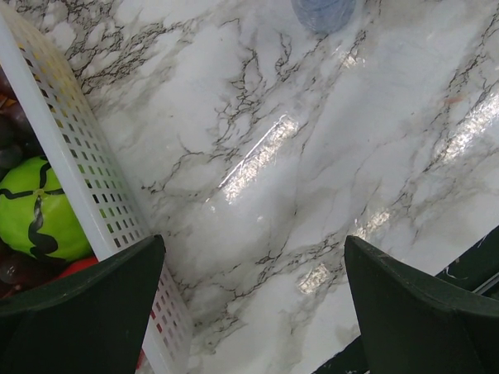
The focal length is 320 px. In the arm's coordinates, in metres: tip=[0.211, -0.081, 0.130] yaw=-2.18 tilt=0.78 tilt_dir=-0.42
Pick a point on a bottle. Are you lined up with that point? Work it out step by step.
Bottle: at (325, 16)
Where the gripper would land if it went straight down: (285, 209)
Gap right in the picture ≈ 0.030 m
Gap up in the picture ≈ 0.142 m
Picture right, in the arm's axes = (cos(yaw), sin(yaw)) = (cos(-2.18), sin(-2.18)) = (-0.572, -0.820)
Picture up, in the arm's axes = (-sin(yaw), cos(yaw)) = (0.820, -0.572)
Move = gap right × picture right + gap up × picture up = 0.030 × (-0.572, -0.820) + 0.142 × (0.820, -0.572) = (0.099, -0.106) m
New position = tip + move = (0.211, -0.081) + (0.099, -0.106) = (0.310, -0.187) m
Length of the move = √(0.099² + (-0.106)²) = 0.145 m
Lined up (within 0.02 m)? 0.145 ≥ 0.02, so no
